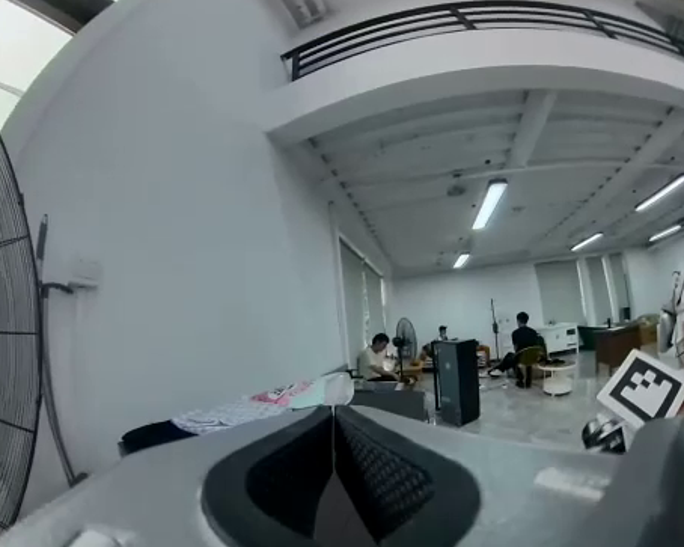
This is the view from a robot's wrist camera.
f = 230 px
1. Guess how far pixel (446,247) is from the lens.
4.55 metres
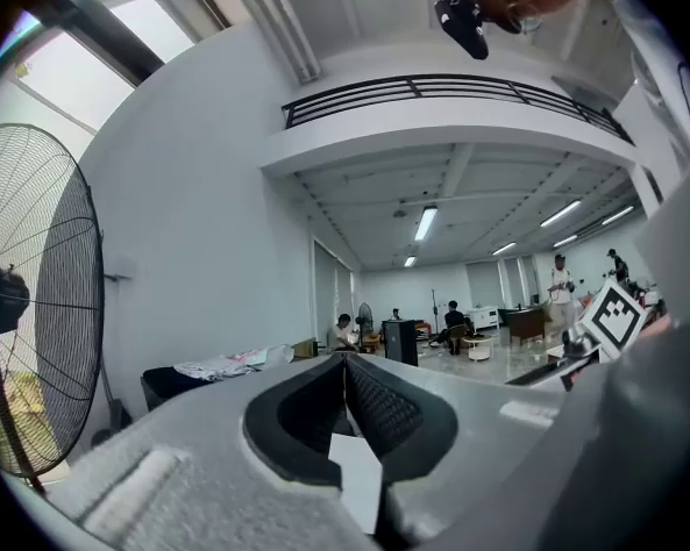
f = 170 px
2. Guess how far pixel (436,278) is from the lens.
4.93 metres
